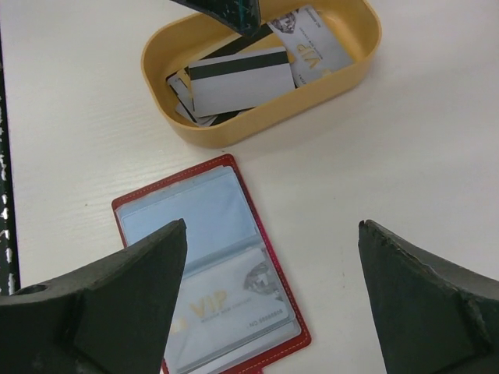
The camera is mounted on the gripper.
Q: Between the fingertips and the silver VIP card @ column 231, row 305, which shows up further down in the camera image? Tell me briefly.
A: The silver VIP card @ column 231, row 305 is further down in the camera image.
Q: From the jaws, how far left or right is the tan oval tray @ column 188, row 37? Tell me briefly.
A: 0.072 m left, more or less.
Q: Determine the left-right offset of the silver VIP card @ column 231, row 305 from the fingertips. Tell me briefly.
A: 0.029 m left, more or less.
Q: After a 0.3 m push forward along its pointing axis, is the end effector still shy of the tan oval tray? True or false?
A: False.
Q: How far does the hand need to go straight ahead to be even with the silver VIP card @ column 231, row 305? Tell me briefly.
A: It's 0.006 m.
